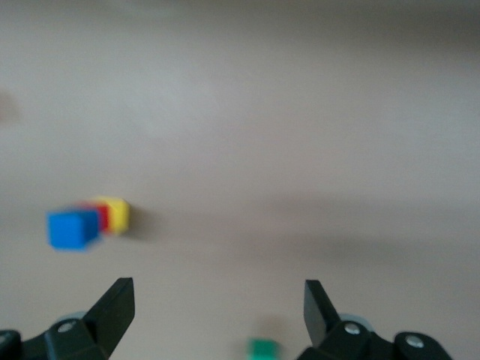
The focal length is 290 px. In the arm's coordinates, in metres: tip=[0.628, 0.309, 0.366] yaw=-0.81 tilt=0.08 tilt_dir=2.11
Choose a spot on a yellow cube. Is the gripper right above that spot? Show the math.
Yellow cube: pixel (118, 208)
Going straight down, the gripper lands at: (249, 194)
Offset right in the picture ~ -0.239 m
Offset up in the picture ~ -0.023 m
Picture right, in the arm's axes = (cos(yaw), sin(yaw)) = (cos(-0.81), sin(-0.81)) = (0.689, -0.724)
Picture up, in the arm's axes = (-sin(yaw), cos(yaw)) = (0.724, 0.689)
Move = offset right * picture right + offset up * picture up = -0.239 * (0.689, -0.724) + (-0.023) * (0.724, 0.689) = (-0.181, 0.157) m
New position = tip + move = (0.628, 0.309) + (-0.181, 0.157) = (0.447, 0.466) m
Length of the move = sqrt((-0.181)**2 + 0.157**2) = 0.240 m
Lined up (within 0.02 m)? 0.240 >= 0.02, so no
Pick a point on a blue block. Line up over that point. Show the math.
Blue block: pixel (73, 229)
Going straight down, the gripper lands at: (249, 194)
Offset right in the picture ~ -0.245 m
Offset up in the picture ~ -0.029 m
Picture right, in the arm's axes = (cos(yaw), sin(yaw)) = (cos(-0.81), sin(-0.81)) = (0.689, -0.724)
Picture up, in the arm's axes = (-sin(yaw), cos(yaw)) = (0.724, 0.689)
Move = offset right * picture right + offset up * picture up = -0.245 * (0.689, -0.724) + (-0.029) * (0.724, 0.689) = (-0.190, 0.157) m
New position = tip + move = (0.628, 0.309) + (-0.190, 0.157) = (0.438, 0.466) m
Length of the move = sqrt((-0.190)**2 + 0.157**2) = 0.246 m
Lined up before moving (within 0.02 m)? 0.246 >= 0.02, so no
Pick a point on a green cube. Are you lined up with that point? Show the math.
Green cube: pixel (264, 349)
Going straight down, the gripper lands at: (249, 194)
Offset right in the picture ~ 0.025 m
Offset up in the picture ~ -0.284 m
Picture right, in the arm's axes = (cos(yaw), sin(yaw)) = (cos(-0.81), sin(-0.81)) = (0.689, -0.724)
Picture up, in the arm's axes = (-sin(yaw), cos(yaw)) = (0.724, 0.689)
Move = offset right * picture right + offset up * picture up = 0.025 * (0.689, -0.724) + (-0.284) * (0.724, 0.689) = (-0.188, -0.214) m
New position = tip + move = (0.628, 0.309) + (-0.188, -0.214) = (0.440, 0.095) m
Length of the move = sqrt((-0.188)**2 + (-0.214)**2) = 0.285 m
Lined up (within 0.02 m)? 0.285 >= 0.02, so no
